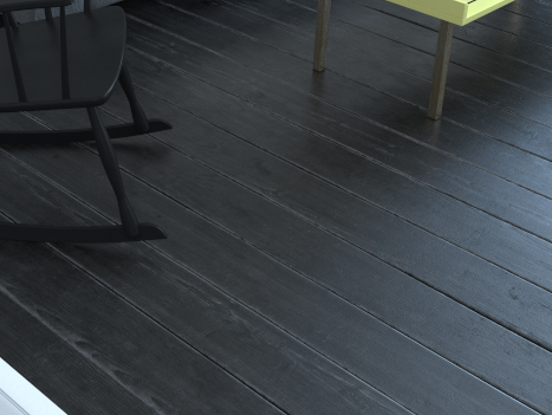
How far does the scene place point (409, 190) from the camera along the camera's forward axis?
8.85 ft

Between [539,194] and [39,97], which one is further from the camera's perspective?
[539,194]

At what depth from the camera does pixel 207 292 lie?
2.30 m

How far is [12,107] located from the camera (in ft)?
7.25

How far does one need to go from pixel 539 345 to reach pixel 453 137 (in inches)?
33.4

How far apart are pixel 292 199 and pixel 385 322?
485mm

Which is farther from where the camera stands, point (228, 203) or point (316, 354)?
point (228, 203)

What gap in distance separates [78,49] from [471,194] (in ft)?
3.46

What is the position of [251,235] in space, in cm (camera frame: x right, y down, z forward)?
(-6, 6, 249)

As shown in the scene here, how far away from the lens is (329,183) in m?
2.70

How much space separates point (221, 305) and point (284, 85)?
1.07 metres

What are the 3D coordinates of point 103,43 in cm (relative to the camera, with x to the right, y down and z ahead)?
(-41, -39, 242)

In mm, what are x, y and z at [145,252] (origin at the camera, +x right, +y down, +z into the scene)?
(-298, 102, 2403)

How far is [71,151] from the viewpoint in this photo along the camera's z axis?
2.75m

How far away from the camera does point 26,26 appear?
8.41ft

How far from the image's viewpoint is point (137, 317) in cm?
221

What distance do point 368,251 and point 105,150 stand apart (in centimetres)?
65

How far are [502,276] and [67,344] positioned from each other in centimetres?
98

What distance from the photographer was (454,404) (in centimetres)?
207

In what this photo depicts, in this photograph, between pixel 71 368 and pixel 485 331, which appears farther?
pixel 485 331

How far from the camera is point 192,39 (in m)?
3.40

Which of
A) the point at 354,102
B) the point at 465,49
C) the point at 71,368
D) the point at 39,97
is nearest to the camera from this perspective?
the point at 71,368

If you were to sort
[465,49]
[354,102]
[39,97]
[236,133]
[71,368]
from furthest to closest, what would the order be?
[465,49], [354,102], [236,133], [39,97], [71,368]
